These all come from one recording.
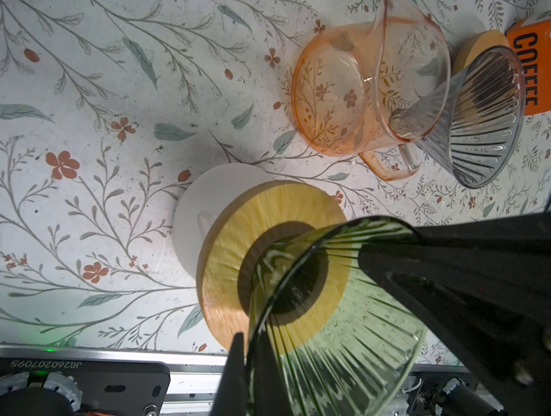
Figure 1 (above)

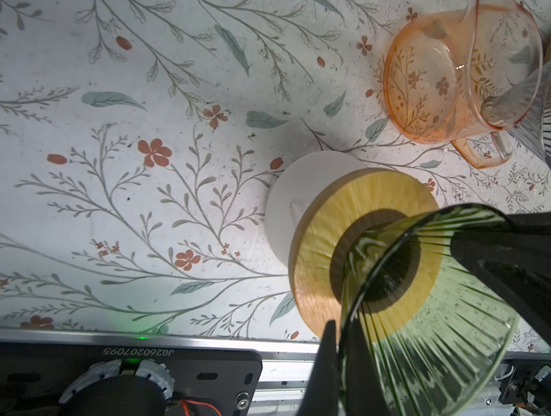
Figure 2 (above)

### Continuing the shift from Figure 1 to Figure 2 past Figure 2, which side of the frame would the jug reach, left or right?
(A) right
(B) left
(A)

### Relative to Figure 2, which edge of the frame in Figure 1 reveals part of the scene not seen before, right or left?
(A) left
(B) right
(B)

